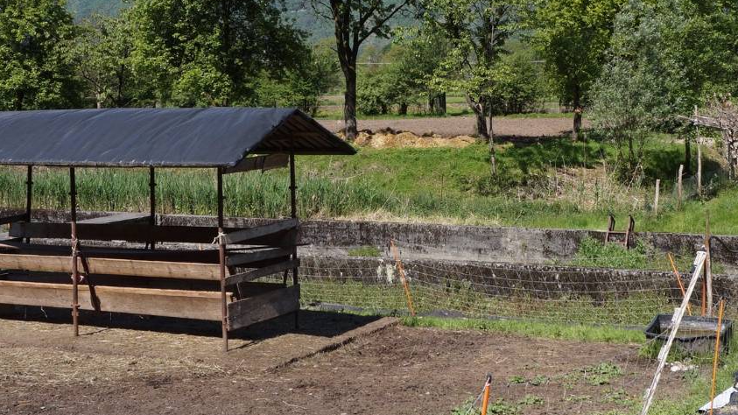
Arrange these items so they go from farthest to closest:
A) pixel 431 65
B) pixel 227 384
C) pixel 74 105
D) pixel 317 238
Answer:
pixel 431 65, pixel 74 105, pixel 317 238, pixel 227 384

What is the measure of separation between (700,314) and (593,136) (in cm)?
2145

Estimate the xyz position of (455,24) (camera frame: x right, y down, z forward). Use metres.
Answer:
(2.86, -6.02, 33.00)

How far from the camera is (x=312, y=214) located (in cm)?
2394

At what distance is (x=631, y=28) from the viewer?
28.6 meters

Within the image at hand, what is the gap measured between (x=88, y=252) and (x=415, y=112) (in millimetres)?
62736

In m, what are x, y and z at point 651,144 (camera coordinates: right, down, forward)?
(9.52, -2.09, 33.27)

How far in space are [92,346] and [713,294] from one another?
320 inches

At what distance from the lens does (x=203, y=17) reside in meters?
36.3

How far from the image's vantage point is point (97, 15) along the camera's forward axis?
6556cm

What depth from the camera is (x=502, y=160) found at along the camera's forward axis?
30.4m

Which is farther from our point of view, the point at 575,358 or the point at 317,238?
the point at 317,238

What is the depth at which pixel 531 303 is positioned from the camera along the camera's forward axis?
15.4 m

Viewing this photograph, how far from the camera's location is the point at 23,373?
11.5 meters

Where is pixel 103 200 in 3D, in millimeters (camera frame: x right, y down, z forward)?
(-6495, -231, 26103)

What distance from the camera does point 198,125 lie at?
40.6 feet

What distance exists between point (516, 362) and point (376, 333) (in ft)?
8.03

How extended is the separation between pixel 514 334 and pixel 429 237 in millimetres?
7767

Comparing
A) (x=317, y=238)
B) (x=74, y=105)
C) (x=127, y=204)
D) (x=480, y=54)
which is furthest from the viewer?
(x=74, y=105)

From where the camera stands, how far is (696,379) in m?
9.91

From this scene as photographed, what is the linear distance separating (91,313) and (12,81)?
27251 millimetres

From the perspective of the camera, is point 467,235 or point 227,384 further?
point 467,235

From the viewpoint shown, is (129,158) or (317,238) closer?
(129,158)
